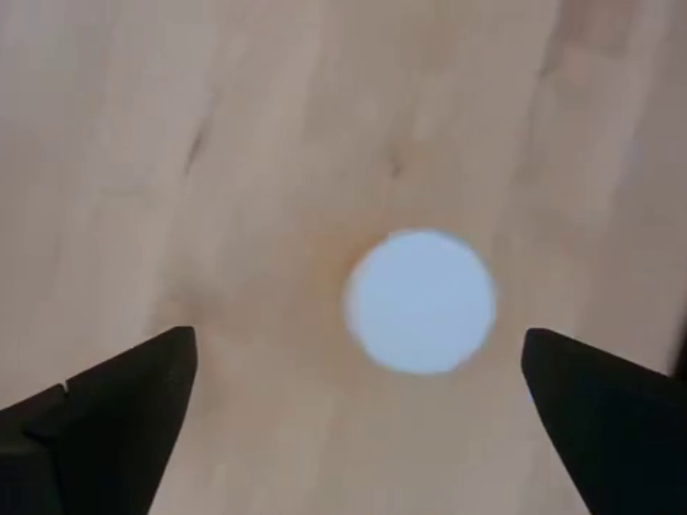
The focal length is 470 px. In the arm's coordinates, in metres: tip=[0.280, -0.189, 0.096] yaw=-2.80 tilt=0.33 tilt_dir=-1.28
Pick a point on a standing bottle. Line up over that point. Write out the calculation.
Standing bottle: at (422, 299)
Going straight down, the gripper lands at: (319, 303)
Gap right in the image ≈ 0.028 m
Gap up in the image ≈ 0.008 m
Image right, in the arm's axes = (cos(yaw), sin(yaw)) = (cos(-2.80), sin(-2.80)) = (-0.942, -0.335)
Image up, in the arm's axes = (-sin(yaw), cos(yaw)) = (0.335, -0.942)
Move = gap right * image right + gap up * image up = 0.028 * (-0.942, -0.335) + 0.008 * (0.335, -0.942) = (-0.024, -0.017) m
Target = tip + move = (0.280, -0.189) + (-0.024, -0.017) = (0.256, -0.206) m
Distance to move = sqrt((-0.024)^2 + (-0.017)^2) = 0.029 m
Lined up before the move (within 0.02 m)? 0.029 >= 0.02, so no
